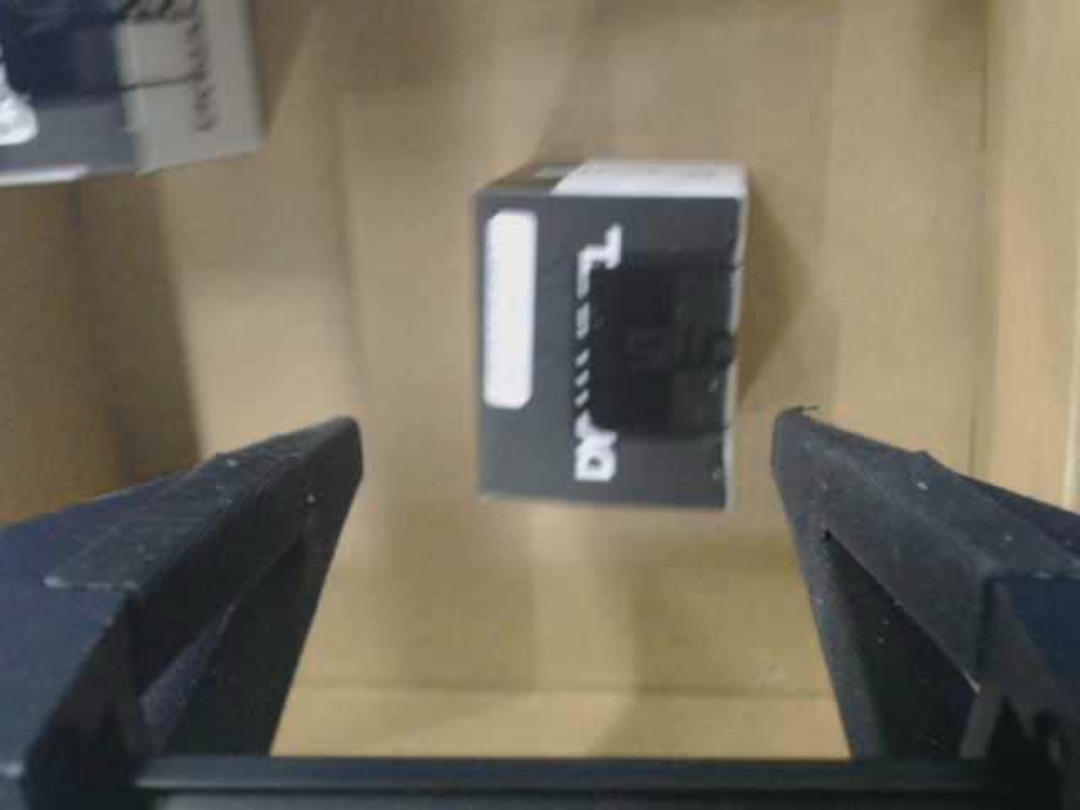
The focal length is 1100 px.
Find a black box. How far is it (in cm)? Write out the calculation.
Location: (613, 257)
Edge pixels: (480, 330), (735, 335)
Span in pixels = √((735 - 480)² + (335 - 330)²) = 255 px
Actual span ≈ 4.5 cm
Distance from the camera = focal length × actual span / span in pixels = 1100 × 4.5 / 255 = 19.4 cm
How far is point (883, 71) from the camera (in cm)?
22.6
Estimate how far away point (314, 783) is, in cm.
7.5
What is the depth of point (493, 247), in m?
0.19
